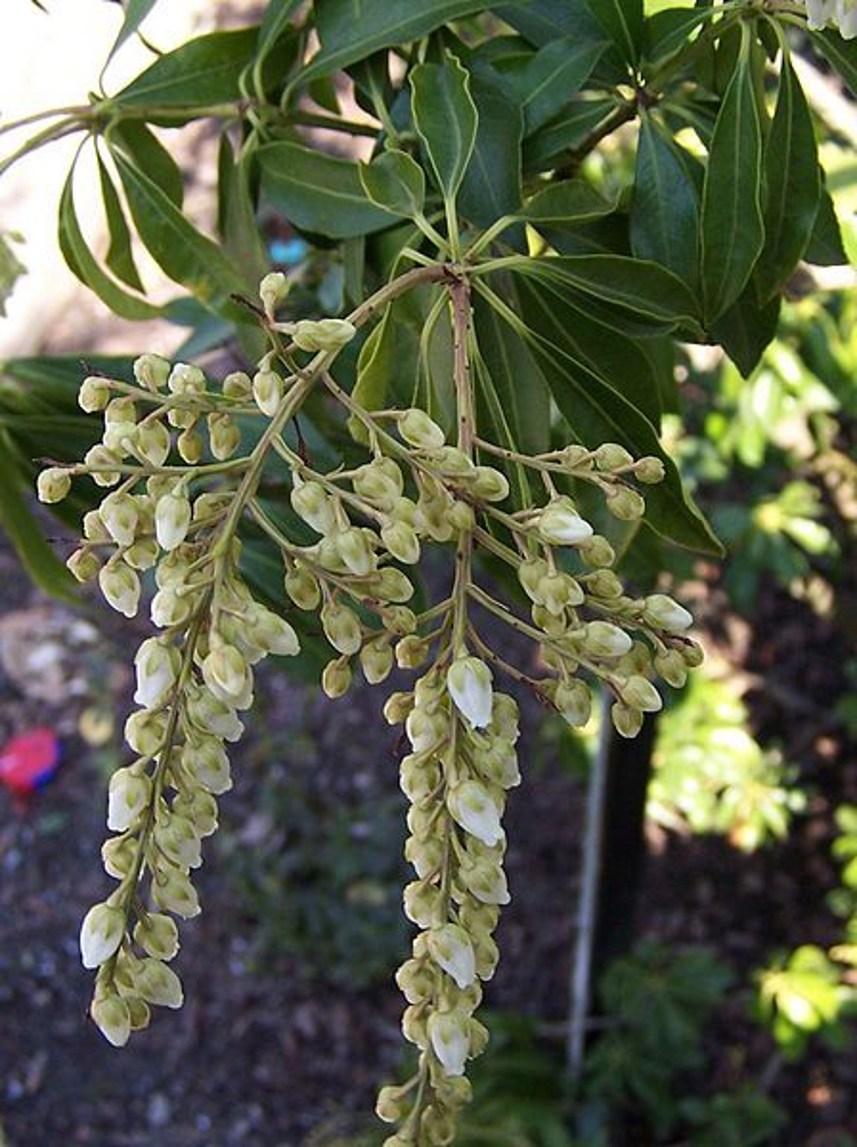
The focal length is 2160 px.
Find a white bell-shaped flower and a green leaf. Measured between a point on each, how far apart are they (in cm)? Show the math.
White bell-shaped flower: at (471, 691), depth ≈ 27.0 cm
Green leaf: at (733, 194), depth ≈ 31.3 cm
Offset in the image plane ≈ 8.0 cm
Depth offset = 31.3 - 27.0 = 4.3 cm
Total distance = √(offset in the image plane² + depth offset²) = √(8.0² + 4.3²) = 9.1 cm
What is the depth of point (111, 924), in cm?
27.6
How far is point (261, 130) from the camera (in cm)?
35.5
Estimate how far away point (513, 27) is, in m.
0.35
